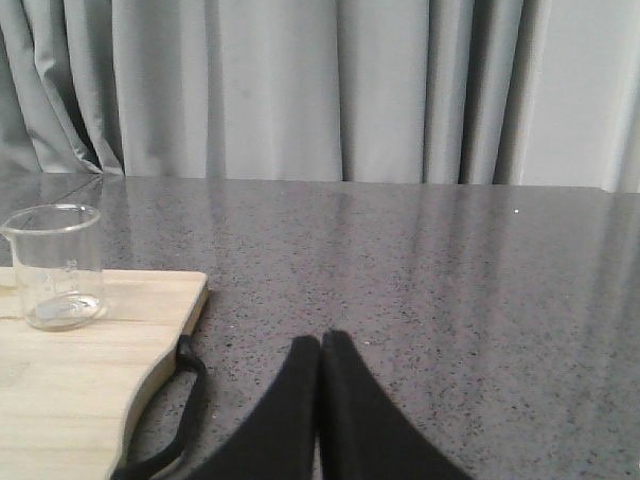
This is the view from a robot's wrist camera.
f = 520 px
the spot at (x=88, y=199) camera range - 60 cm
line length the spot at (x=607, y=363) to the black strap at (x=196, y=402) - 24 cm
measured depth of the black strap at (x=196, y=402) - 26 cm
